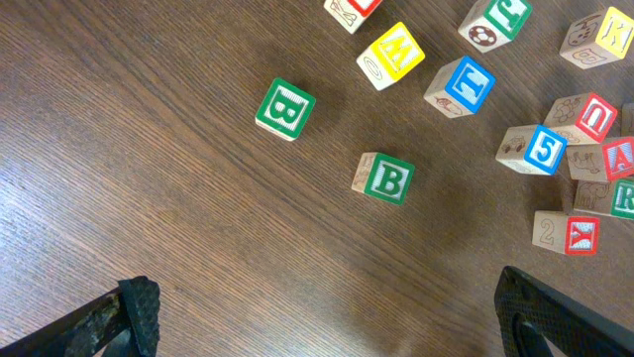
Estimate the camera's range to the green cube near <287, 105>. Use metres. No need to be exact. 0.21 m
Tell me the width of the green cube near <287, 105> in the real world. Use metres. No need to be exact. 0.03 m
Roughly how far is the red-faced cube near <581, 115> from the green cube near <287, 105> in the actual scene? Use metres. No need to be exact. 0.23 m
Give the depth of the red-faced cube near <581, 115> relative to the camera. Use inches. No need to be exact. 10 in
